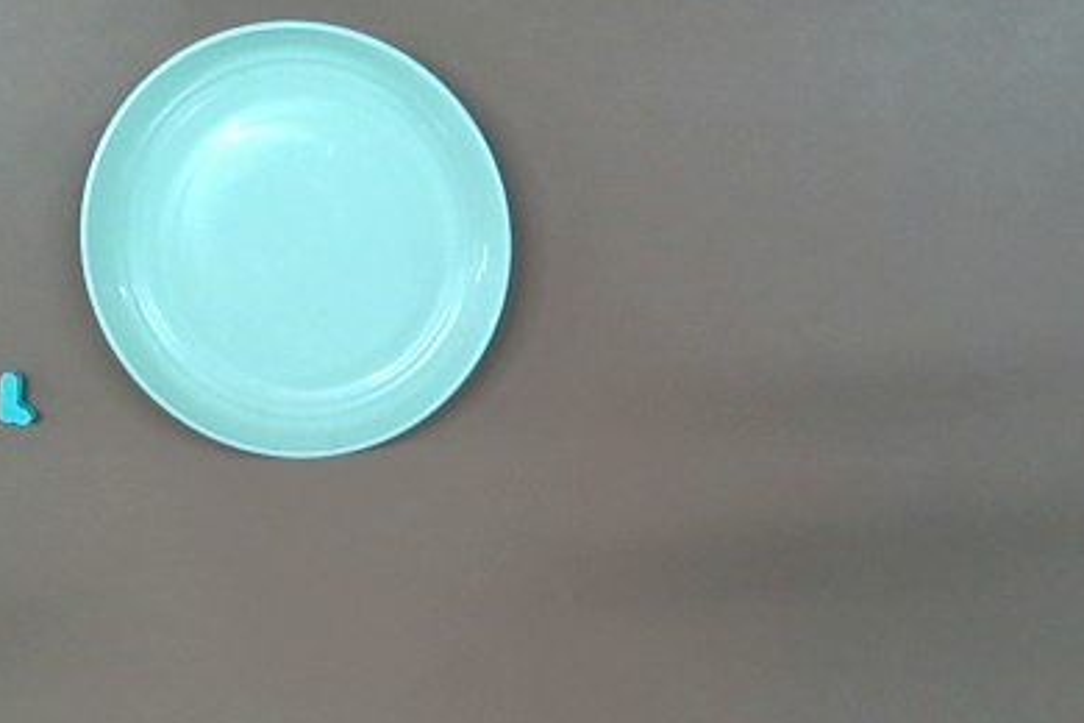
I'm about to grab the blue plate. How wide is it, in centimetres? Leave out the unit. -> 19.8
The blue plate is how far from the camera, in centimetres? Leave out the unit. -> 51.4
